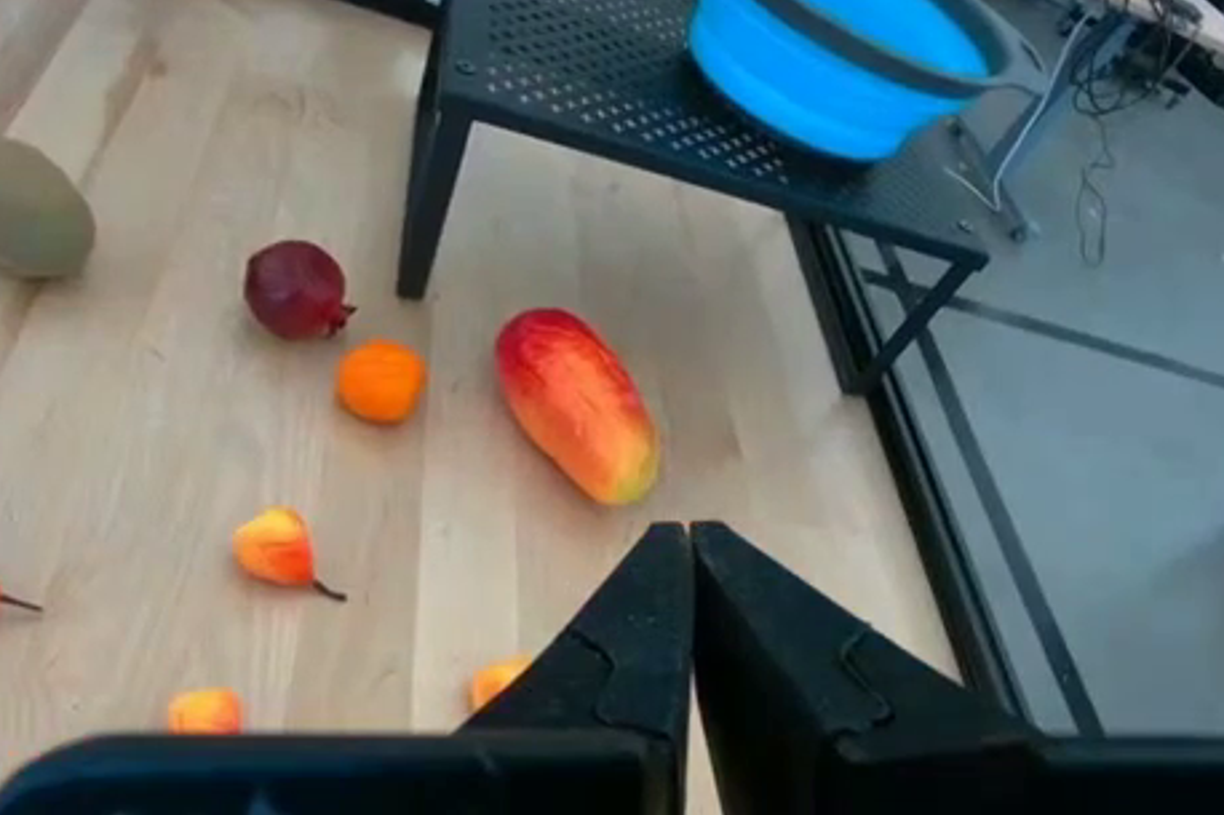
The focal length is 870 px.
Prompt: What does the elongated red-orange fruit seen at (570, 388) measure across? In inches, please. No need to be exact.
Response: 2in, roughly.

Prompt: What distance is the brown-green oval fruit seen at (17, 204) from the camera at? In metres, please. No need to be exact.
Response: 0.38m from the camera.

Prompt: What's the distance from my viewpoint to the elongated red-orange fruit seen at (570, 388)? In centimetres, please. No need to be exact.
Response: Depth: 43cm.

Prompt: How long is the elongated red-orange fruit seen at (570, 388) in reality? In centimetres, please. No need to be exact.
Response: It measures roughly 11cm.

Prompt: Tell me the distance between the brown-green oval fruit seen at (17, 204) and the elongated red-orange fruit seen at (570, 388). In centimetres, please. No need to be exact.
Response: approx 26cm

